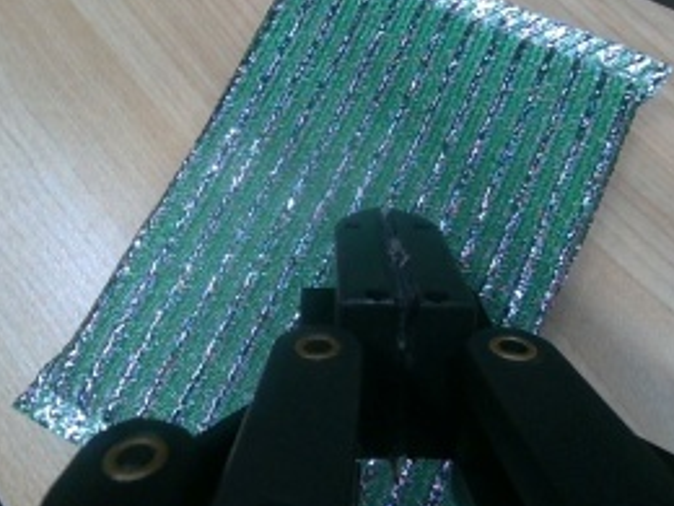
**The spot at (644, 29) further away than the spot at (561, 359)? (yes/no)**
yes

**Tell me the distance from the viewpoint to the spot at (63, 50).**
5.8 in

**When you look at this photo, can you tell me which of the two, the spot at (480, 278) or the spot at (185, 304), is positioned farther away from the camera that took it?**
the spot at (185, 304)

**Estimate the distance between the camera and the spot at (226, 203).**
5.3 in

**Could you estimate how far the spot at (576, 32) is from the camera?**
5.6 in

